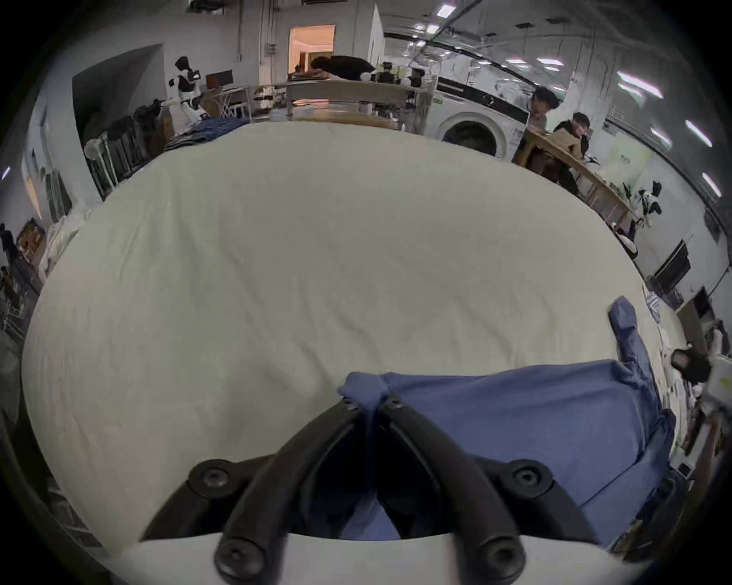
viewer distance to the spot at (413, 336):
17.3 cm.
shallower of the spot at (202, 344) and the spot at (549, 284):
The spot at (202, 344).
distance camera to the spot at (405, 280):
20.6 cm.
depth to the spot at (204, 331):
14.9 cm.
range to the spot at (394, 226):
25.5 cm.
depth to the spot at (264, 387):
13.5 cm.
